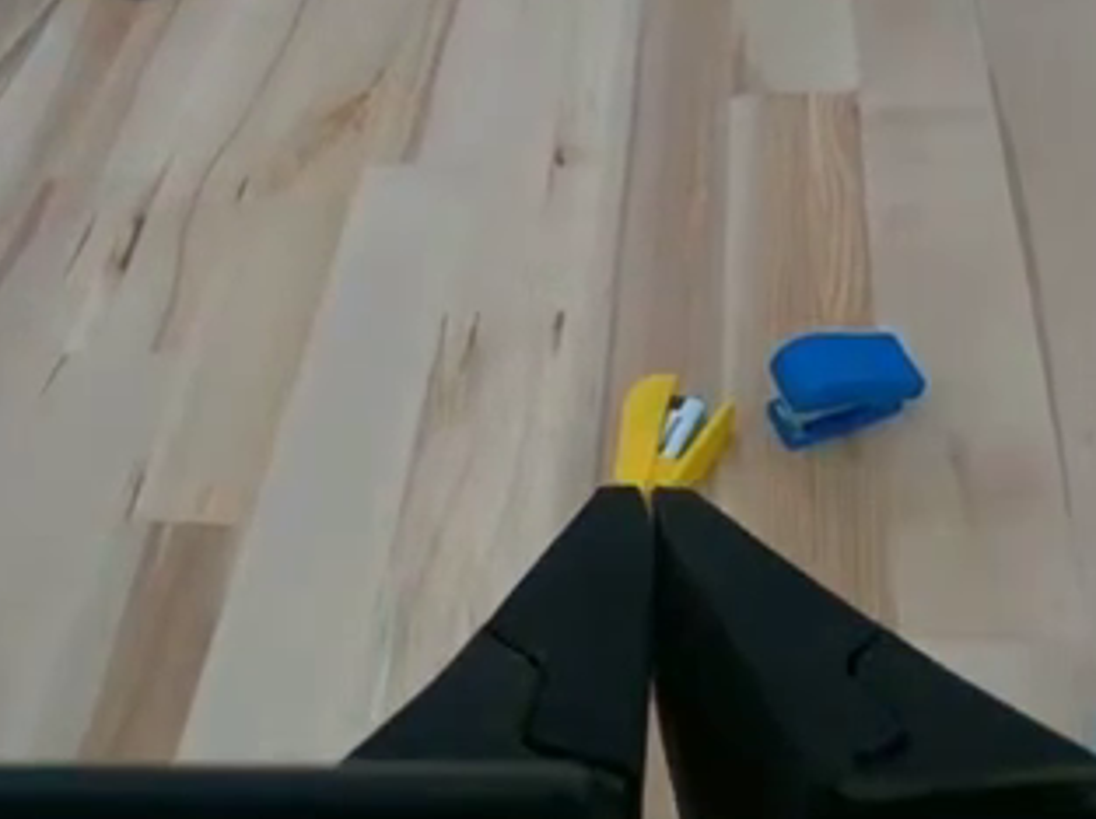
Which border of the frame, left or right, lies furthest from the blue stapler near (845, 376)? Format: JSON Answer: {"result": "left"}
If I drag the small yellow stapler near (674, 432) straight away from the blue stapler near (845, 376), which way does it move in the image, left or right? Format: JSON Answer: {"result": "left"}
